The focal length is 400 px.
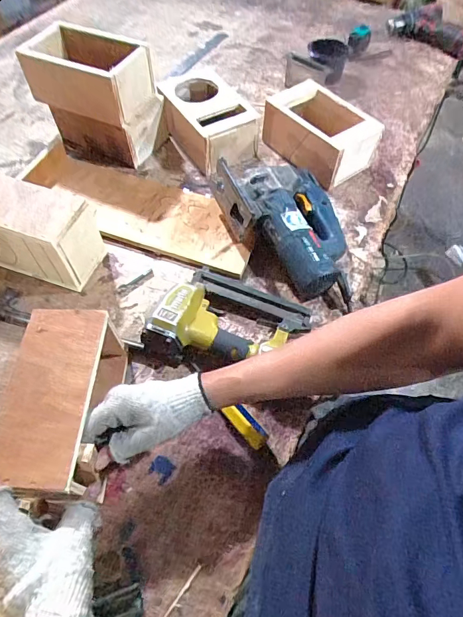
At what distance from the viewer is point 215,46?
1004mm

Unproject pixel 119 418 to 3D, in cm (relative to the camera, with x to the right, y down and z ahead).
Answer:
(-11.7, 11.6, 41.5)

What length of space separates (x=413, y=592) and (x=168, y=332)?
1.196 feet

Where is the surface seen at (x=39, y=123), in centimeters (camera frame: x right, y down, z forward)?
(-40.8, -39.4, 84.1)

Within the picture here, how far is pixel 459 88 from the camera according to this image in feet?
6.388

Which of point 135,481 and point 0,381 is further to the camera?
point 0,381

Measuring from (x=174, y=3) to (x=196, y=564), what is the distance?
4.483 ft

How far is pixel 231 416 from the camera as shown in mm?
493

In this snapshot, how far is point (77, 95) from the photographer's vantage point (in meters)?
0.686

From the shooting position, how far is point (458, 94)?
1.962 m

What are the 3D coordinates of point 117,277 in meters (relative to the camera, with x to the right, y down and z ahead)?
(-0.183, -0.049, 0.634)

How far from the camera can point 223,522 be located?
0.454m

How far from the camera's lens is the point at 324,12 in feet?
3.399

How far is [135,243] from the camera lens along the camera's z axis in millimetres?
661

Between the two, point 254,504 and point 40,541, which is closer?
point 40,541

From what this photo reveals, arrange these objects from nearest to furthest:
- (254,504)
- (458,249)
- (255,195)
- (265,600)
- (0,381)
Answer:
(265,600)
(254,504)
(0,381)
(255,195)
(458,249)

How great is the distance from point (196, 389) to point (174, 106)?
0.572m

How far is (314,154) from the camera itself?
0.700 m

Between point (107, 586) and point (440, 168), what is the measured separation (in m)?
1.982

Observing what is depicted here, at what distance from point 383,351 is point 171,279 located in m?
0.362

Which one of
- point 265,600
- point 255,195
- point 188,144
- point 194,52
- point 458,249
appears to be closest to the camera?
point 265,600

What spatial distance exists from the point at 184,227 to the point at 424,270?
3.801 ft
